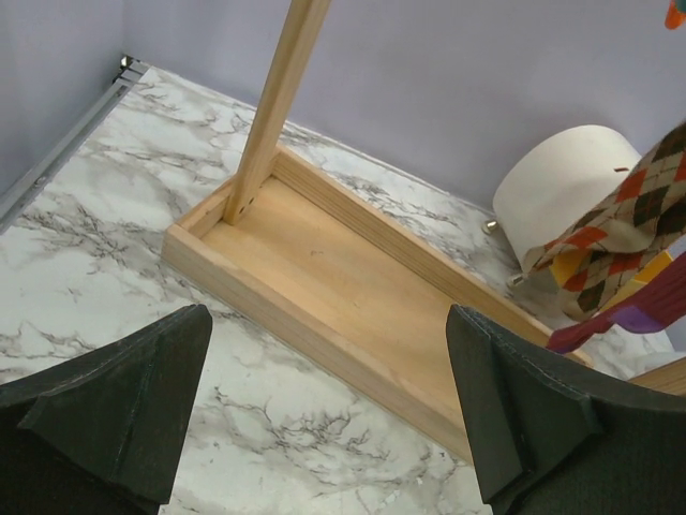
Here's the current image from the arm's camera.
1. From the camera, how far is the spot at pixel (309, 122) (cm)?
75.2 cm.
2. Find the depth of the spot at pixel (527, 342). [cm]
10.5 cm.
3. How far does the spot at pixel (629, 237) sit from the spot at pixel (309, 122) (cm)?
53.3 cm.
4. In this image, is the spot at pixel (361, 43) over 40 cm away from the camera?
Yes.
